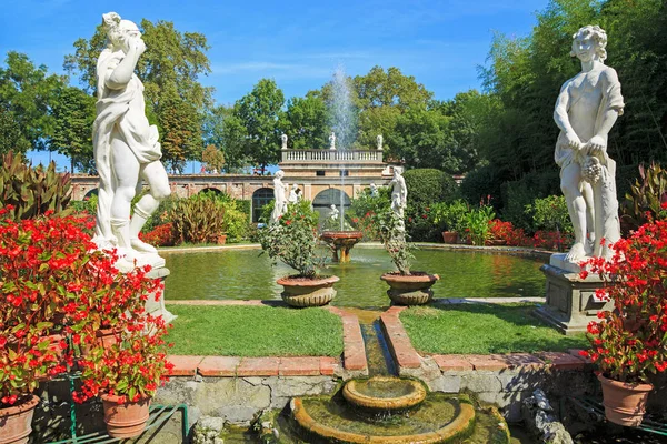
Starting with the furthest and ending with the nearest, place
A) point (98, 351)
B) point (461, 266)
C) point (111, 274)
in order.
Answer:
point (461, 266)
point (111, 274)
point (98, 351)

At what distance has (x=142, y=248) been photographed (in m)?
4.82

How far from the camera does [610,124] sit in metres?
4.48

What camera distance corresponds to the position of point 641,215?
22.3 ft

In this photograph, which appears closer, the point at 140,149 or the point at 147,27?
the point at 140,149

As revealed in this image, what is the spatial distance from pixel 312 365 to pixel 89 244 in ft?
6.04

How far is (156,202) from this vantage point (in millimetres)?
4871

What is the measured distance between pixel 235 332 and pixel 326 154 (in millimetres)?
24958

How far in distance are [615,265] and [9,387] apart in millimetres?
4022

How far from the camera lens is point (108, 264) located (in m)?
3.20

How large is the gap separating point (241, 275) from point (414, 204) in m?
10.8

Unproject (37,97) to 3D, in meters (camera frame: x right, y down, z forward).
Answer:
(-21.13, -8.92, 33.12)

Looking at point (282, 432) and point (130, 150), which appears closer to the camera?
point (282, 432)

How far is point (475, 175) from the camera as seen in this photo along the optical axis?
783 inches

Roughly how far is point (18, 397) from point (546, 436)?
3280mm

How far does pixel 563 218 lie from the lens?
1273cm

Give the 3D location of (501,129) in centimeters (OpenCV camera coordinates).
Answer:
(647, -357, 1784)

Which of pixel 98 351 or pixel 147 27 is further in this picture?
pixel 147 27

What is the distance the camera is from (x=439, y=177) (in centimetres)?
1888

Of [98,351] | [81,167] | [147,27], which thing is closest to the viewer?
[98,351]

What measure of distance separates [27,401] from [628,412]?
12.2ft

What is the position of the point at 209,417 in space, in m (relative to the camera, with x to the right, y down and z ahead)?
(-0.87, 1.38, 3.27)

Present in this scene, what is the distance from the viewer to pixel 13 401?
2664mm
